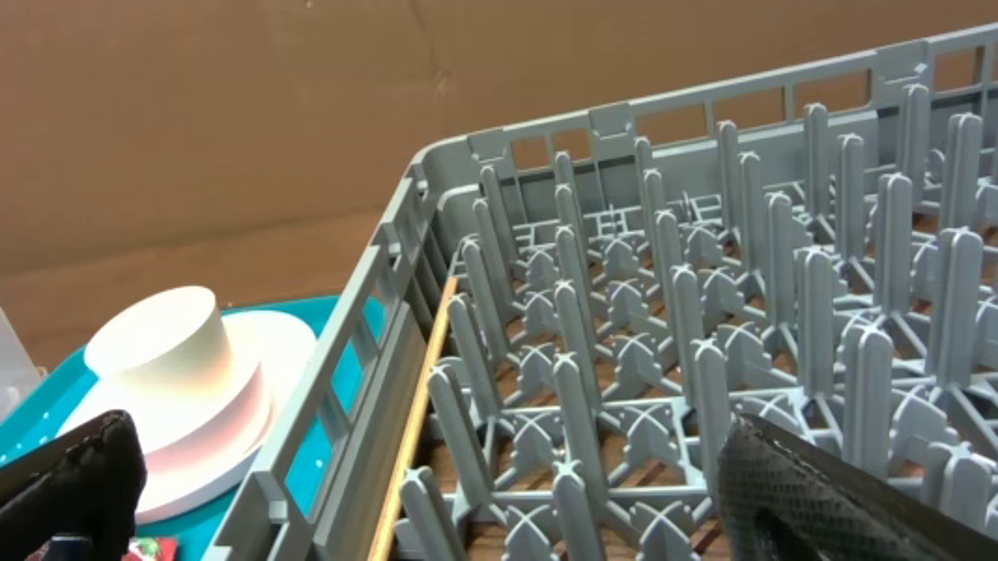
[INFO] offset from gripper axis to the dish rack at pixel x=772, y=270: Right: 7.2 inches, down: 3.4 inches
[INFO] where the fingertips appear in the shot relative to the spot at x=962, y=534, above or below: Above
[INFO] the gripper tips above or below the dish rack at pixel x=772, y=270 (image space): Below
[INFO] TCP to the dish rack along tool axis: 8.3 inches
